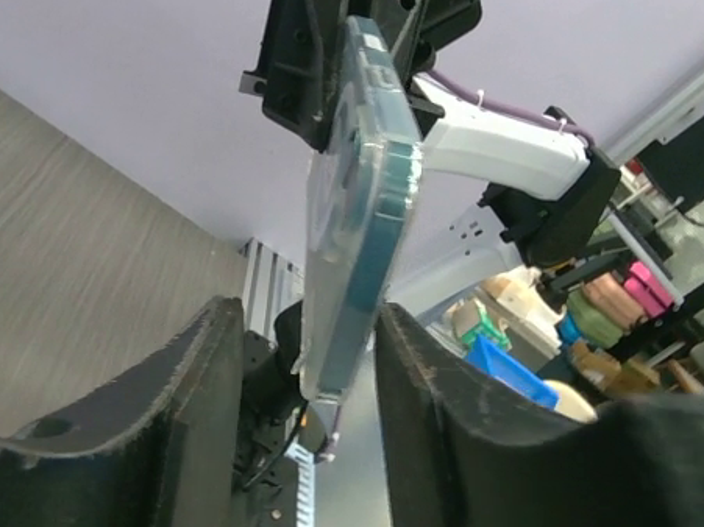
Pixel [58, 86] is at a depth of 0.768 m.
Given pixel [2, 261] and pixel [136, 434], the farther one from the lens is pixel [2, 261].
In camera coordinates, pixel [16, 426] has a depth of 0.470 m.
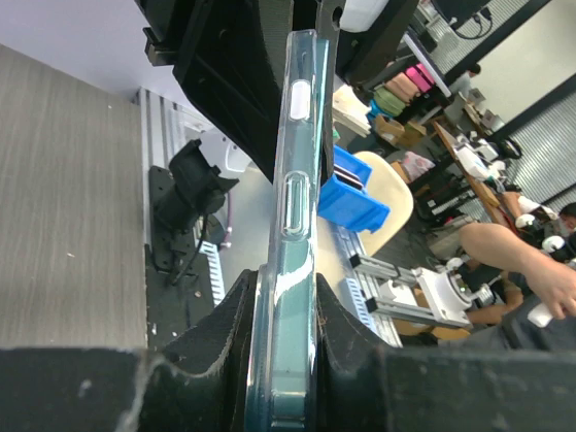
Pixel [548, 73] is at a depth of 4.158 m.
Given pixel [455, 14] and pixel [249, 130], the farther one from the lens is pixel [455, 14].
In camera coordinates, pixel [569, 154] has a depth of 3.727 m.
